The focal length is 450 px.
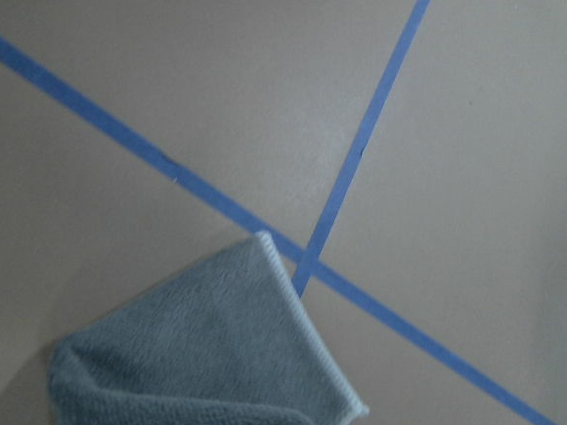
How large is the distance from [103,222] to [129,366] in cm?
6.9

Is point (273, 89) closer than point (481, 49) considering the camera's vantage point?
Yes

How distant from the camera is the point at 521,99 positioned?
1.294 feet

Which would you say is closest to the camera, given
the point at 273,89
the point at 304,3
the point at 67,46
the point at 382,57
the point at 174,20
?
the point at 67,46

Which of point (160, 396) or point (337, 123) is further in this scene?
point (337, 123)

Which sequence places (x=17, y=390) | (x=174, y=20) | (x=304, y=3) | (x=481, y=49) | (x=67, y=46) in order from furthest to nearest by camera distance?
(x=481, y=49)
(x=304, y=3)
(x=174, y=20)
(x=67, y=46)
(x=17, y=390)

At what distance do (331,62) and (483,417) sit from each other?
10.26 inches

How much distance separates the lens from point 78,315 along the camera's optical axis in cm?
20.4

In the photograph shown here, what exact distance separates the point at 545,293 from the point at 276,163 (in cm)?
25.0

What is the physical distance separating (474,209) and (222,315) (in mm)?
215

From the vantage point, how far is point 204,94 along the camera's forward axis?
25.4cm

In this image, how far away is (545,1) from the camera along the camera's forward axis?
44.3 centimetres

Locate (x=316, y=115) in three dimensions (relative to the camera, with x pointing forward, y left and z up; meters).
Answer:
(0.288, -0.021, 0.061)

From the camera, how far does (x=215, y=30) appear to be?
265 mm

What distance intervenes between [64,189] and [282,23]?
16.7cm

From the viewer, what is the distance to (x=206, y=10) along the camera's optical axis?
26.4 centimetres

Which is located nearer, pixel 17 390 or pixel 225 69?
pixel 17 390

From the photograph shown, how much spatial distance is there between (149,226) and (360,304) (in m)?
0.13

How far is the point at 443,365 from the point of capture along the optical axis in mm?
299

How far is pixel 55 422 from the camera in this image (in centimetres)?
18.7

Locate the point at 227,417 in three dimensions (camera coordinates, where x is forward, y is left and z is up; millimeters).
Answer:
(179, 22, -82)

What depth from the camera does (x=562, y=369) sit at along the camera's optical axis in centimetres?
35.5

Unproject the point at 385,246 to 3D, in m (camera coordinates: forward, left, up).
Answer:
(0.295, -0.066, -0.022)
